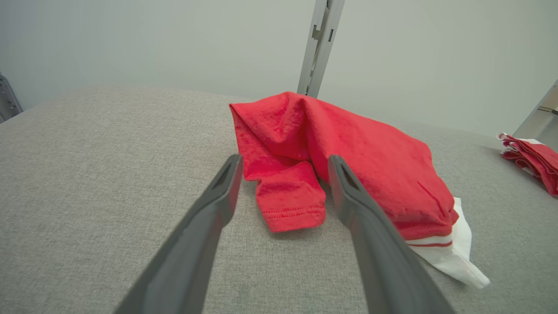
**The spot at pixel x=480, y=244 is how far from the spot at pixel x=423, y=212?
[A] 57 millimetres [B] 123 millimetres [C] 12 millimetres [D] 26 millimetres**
B

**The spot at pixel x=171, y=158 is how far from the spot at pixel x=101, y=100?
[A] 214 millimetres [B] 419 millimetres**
A

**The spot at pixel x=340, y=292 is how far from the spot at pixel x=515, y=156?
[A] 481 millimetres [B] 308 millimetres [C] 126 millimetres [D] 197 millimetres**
A

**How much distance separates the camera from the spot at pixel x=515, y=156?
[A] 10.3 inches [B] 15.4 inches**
B

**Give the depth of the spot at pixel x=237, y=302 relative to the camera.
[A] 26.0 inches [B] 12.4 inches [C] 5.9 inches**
C

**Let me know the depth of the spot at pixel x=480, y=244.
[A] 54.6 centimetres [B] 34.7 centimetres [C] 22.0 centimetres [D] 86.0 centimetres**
C

